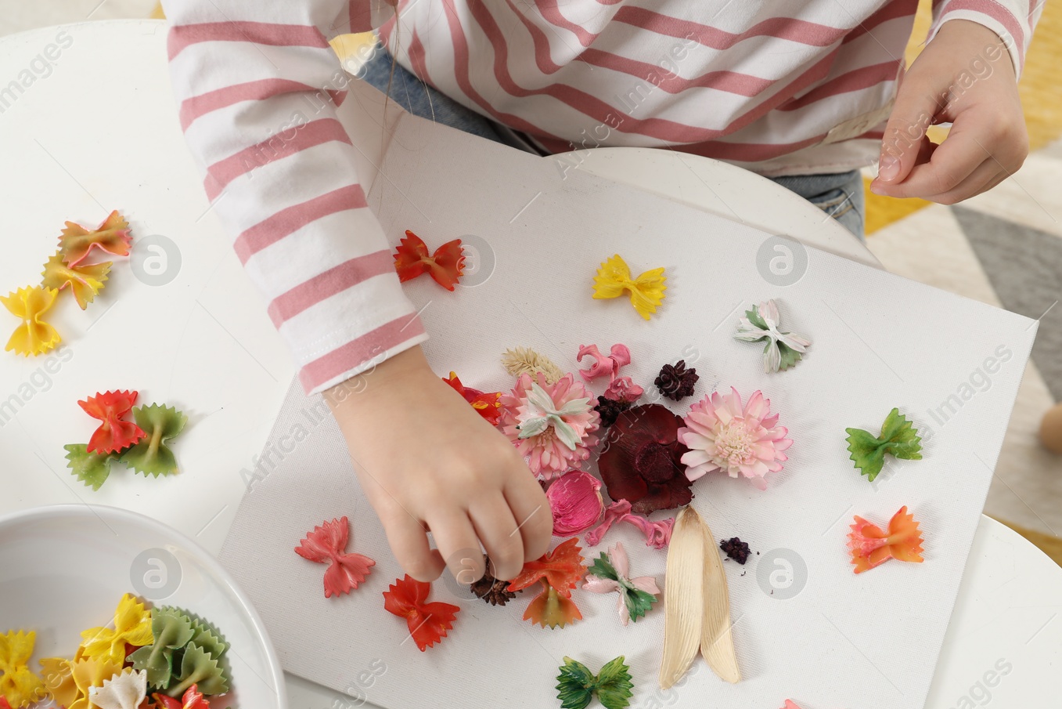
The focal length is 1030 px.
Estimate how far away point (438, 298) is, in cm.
48.6
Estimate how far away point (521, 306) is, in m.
0.49
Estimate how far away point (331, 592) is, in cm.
43.8
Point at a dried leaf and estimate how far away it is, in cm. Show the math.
Pixel: (682, 597)
Edges: (671, 685), (690, 507)
Apparent size = sqrt((690 - 671)^2 + (685 - 507)^2) = 179 px
Real size ≈ 7.9 cm
Depth = focal length * real size / apparent size = 1030 * 7.9 / 179 = 45.5 cm
